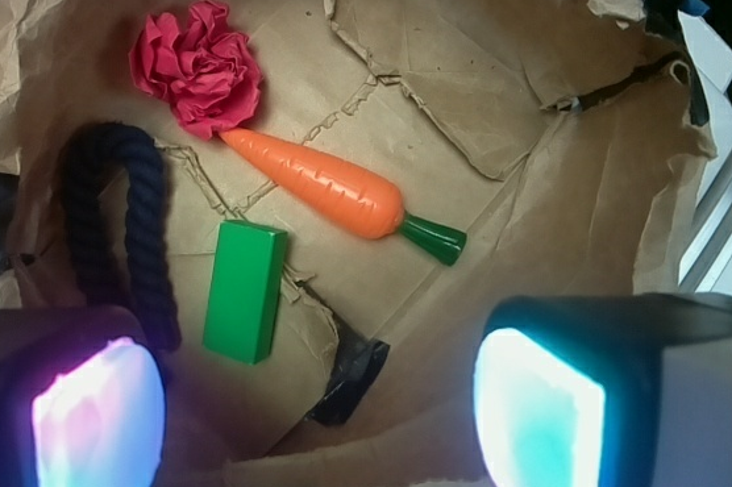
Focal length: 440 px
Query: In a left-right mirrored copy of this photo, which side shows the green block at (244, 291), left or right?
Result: Right
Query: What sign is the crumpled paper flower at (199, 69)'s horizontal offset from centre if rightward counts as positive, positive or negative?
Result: Negative
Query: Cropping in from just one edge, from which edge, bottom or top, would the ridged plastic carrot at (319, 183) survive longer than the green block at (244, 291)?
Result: Bottom
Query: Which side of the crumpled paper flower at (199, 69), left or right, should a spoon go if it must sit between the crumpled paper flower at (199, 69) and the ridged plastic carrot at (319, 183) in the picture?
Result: Right
